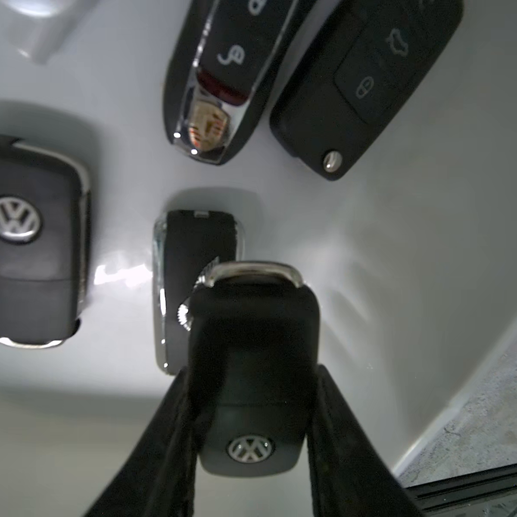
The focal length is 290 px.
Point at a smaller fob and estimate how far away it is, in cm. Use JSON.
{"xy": [197, 239], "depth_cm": 9.7}
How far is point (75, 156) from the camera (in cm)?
9.6
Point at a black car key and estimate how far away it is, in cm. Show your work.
Position in the image: (378, 44)
Opposite edges: (317, 34), (407, 99)
Apparent size = √((407 - 317)² + (99 - 34)²) = 111 px
Actual size ≈ 3.5 cm
Distance = focal length × actual size / apparent size = 290 × 3.5 / 111 = 9.1 cm
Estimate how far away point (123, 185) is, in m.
0.103
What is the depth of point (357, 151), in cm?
9.9
